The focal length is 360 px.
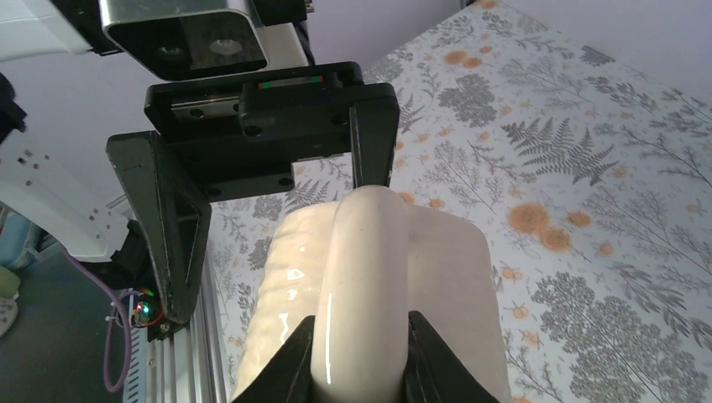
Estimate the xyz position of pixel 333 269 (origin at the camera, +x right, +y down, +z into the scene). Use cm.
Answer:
(-0.5, 1.3, 7.3)

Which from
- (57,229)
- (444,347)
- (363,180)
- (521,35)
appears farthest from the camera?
(521,35)

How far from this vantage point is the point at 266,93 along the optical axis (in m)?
0.154

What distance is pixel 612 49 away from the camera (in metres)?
0.528

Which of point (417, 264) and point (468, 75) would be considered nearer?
point (417, 264)

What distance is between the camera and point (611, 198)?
1.389ft

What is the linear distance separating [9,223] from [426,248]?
39.05 inches

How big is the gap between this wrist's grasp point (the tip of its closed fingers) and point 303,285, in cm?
2.6

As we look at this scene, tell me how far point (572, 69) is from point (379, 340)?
2.068ft

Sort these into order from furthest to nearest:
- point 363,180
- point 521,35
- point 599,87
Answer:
point 521,35, point 599,87, point 363,180

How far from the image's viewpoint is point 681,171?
0.411 metres

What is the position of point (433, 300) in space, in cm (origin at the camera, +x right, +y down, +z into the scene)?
(2.2, 2.8, 10.4)

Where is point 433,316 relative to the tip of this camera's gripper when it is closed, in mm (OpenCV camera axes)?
(20, -3, 6)

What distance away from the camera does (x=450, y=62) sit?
0.663 meters

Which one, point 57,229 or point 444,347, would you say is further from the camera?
point 57,229

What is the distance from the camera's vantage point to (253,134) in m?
0.162

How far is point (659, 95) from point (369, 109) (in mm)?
520

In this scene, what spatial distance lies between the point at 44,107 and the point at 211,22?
0.754 meters

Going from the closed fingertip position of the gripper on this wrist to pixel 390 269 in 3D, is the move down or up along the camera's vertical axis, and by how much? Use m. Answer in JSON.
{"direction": "up", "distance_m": 0.021}

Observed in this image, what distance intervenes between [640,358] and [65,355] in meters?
0.805

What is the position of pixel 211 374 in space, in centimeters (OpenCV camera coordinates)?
(-20.0, 23.3, 48.9)

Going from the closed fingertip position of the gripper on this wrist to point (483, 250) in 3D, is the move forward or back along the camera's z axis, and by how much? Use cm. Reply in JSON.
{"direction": "forward", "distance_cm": 2.8}

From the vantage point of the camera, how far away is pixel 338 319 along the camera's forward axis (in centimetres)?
6.7

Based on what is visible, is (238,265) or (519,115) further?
(238,265)

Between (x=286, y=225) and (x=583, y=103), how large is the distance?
53.7cm

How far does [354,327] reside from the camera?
6.7 centimetres

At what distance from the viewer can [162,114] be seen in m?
0.163
